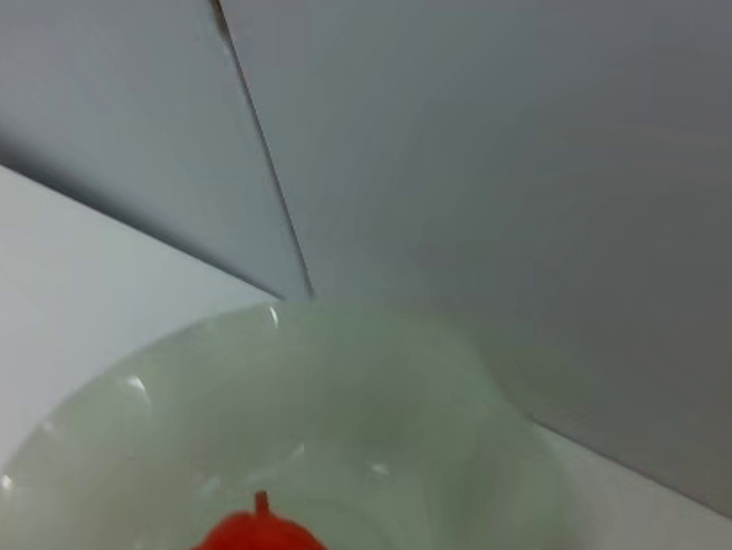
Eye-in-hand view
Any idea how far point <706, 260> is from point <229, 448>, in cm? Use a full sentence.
The distance separating point <706, 260> and point <229, 448> is roughly 22.7 centimeters.
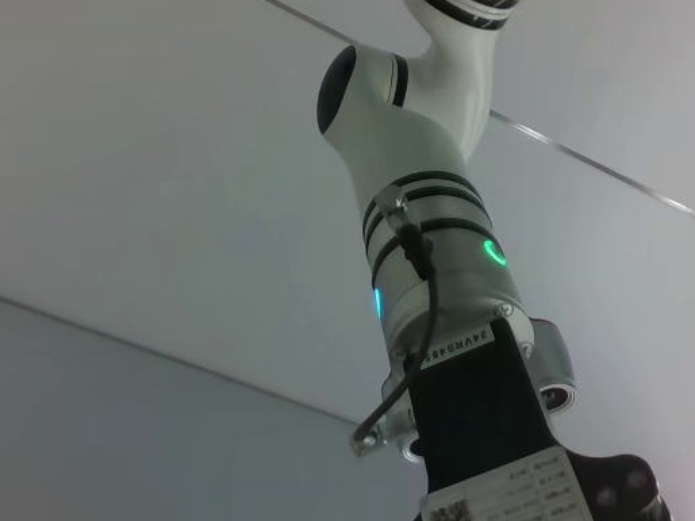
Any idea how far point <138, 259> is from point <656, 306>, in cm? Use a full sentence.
The distance separating point <138, 259> and point <656, 306> is roughly 52.3 centimeters.
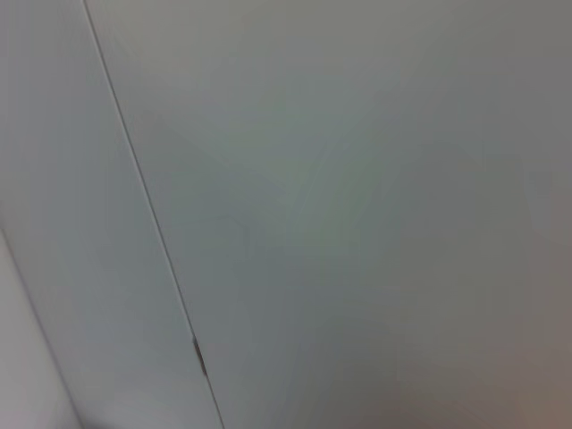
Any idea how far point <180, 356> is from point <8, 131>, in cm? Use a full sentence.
The distance separating point <180, 356> and point <8, 131> is roughly 35.7 centimeters.
